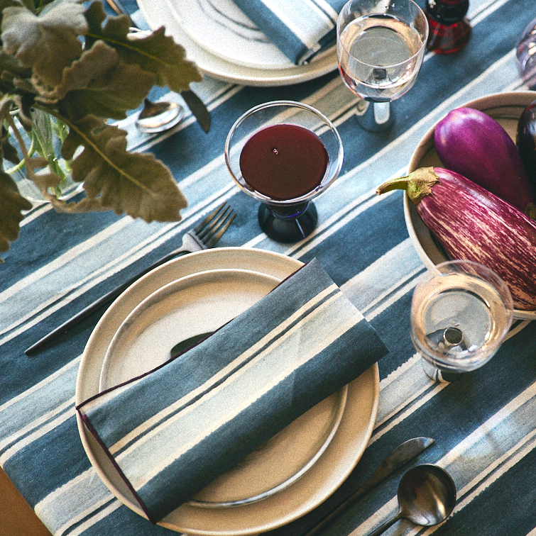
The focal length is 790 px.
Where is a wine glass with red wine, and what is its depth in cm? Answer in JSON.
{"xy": [285, 164], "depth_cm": 65.9}
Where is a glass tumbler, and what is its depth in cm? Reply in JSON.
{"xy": [458, 318], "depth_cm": 66.5}
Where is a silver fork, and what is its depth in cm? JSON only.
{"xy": [189, 245], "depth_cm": 71.2}
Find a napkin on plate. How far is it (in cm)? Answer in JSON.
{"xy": [232, 389], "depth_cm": 61.9}
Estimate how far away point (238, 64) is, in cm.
73.3
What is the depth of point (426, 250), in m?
0.672
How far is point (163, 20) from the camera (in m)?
0.753
